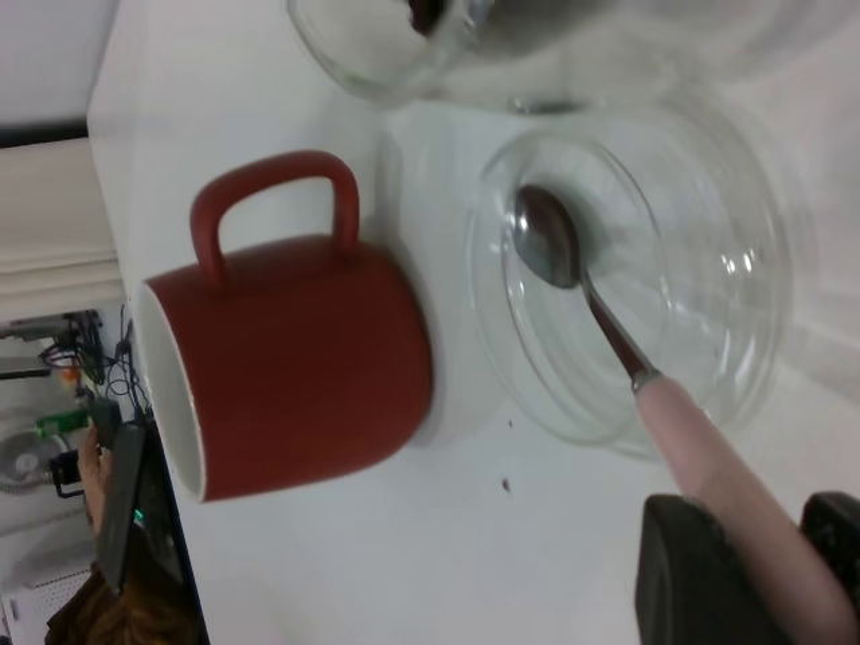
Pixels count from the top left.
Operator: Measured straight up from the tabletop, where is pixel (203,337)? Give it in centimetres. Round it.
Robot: 8
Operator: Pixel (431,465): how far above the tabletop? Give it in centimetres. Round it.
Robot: 0
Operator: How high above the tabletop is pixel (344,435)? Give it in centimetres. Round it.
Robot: 4
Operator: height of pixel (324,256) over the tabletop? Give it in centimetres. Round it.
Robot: 3
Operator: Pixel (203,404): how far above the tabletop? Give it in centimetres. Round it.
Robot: 9
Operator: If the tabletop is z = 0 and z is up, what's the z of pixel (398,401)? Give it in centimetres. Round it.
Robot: 2
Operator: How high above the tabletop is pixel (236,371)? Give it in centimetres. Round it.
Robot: 7
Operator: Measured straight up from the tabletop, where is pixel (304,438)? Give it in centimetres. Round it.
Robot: 6
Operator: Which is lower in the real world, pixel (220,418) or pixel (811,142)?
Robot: pixel (811,142)
